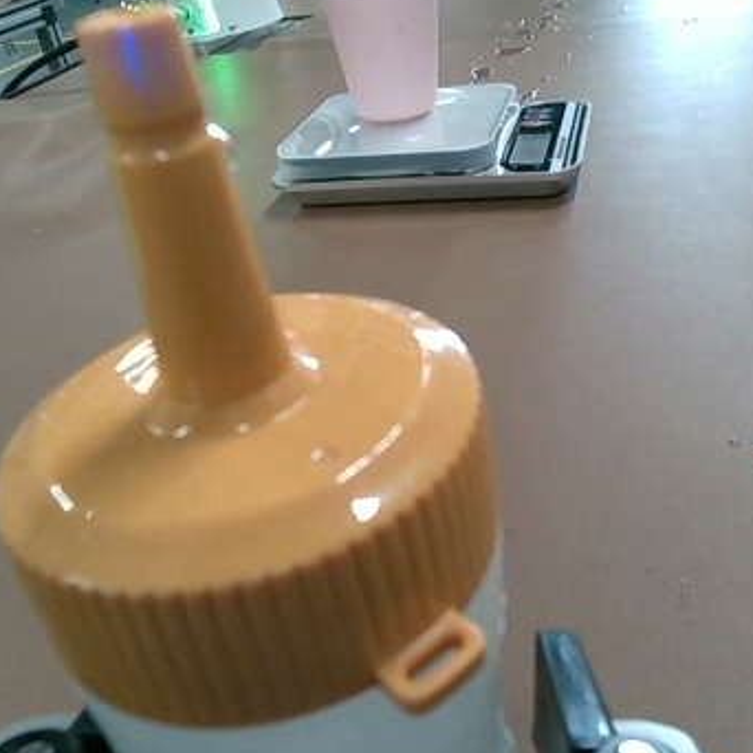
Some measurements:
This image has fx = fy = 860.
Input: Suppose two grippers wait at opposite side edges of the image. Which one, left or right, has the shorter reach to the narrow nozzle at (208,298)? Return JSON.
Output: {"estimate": "left"}
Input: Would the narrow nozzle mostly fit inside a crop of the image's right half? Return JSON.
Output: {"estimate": "no"}
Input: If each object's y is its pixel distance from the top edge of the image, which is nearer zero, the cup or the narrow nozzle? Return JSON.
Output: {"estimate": "the cup"}
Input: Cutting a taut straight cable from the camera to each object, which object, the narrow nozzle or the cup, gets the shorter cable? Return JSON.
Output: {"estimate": "the narrow nozzle"}
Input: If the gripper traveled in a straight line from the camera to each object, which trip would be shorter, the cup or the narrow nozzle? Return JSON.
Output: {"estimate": "the narrow nozzle"}
